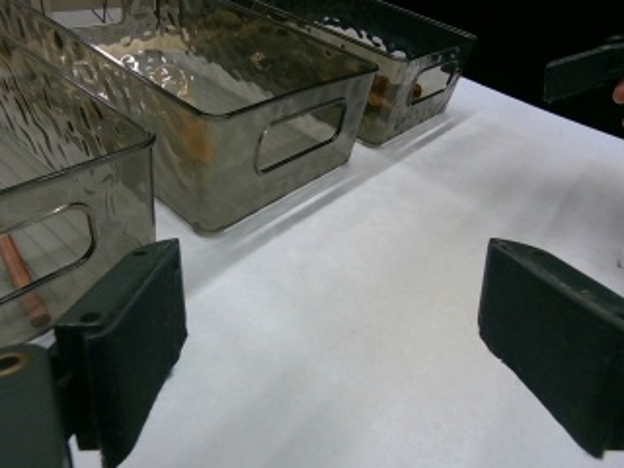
### How far off is the spot at (595,71) from the spot at (484,256), in centimetres? A rough figure will do. Don't use digits.
thirteen centimetres

### Which sits in front relative to the camera, the spot at (472,449) or the spot at (484,256)?
the spot at (472,449)

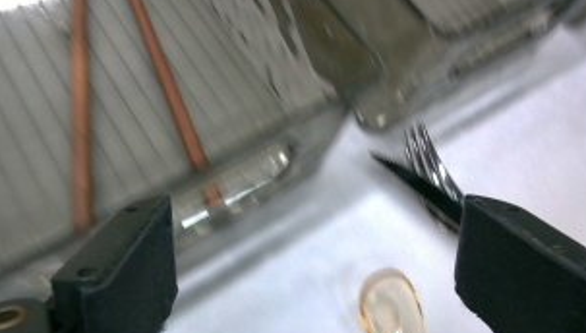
### How far off is the spot at (540,6) from the spot at (393,184), in centimetres? A rough figure will do. Don't use digits.
ten centimetres

### Which sits in front relative to the camera, the spot at (101,332) or the spot at (393,184)?
the spot at (101,332)

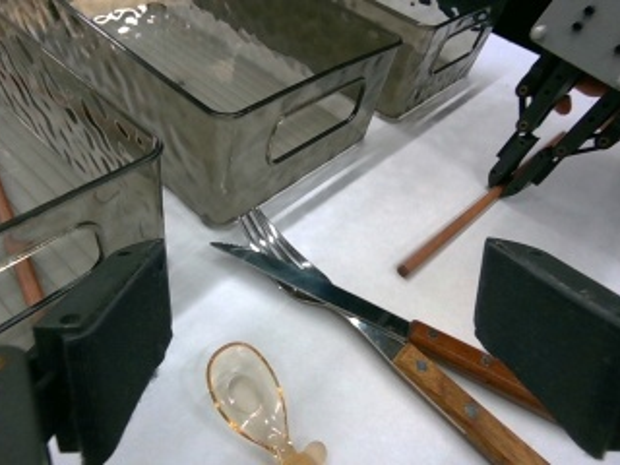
### How far off is the spot at (396,175) from the spot at (150,289), in centimetres? A rough figure will do. Don't use digits.
twenty-four centimetres

### Which sits in front relative to the camera, the spot at (310,35) or the spot at (90,291)?
the spot at (90,291)

